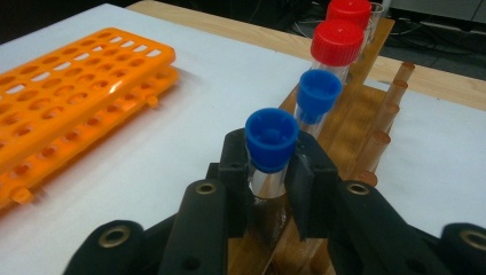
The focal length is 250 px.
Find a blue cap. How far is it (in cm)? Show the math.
Pixel: (271, 127)
Endpoints: (272, 108), (272, 172)
Apparent span = 172 - 108 = 64 px
Physical span ≈ 2.2 cm
Depth = focal length * physical span / apparent span = 250 * 2.2 / 64 = 8.6 cm
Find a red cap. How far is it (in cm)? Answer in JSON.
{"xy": [338, 38], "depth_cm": 10.3}
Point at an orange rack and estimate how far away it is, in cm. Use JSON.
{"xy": [71, 94], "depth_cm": 22.4}
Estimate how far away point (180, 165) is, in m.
0.225
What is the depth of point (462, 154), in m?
0.218
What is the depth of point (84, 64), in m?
0.259
